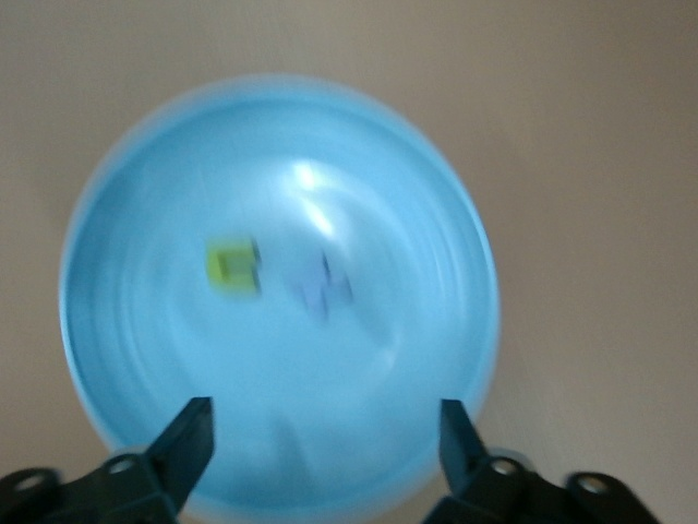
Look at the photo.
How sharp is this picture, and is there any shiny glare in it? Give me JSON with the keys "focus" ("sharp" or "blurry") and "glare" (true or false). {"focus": "blurry", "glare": true}
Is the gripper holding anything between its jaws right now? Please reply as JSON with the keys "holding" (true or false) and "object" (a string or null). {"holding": false, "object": null}
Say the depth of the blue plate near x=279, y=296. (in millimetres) 208
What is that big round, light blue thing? It looks like a light blue plate or shallow dish.
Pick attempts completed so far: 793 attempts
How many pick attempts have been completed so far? 793 attempts
